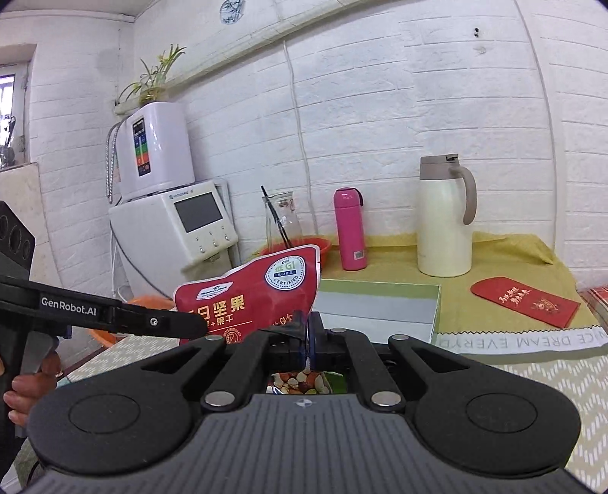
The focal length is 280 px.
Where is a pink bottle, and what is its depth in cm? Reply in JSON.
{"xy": [347, 199], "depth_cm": 64.7}
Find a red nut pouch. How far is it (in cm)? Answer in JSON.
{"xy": [250, 309], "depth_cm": 17.4}
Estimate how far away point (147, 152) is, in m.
0.719
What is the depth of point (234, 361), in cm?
7.5
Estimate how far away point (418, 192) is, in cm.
57.8
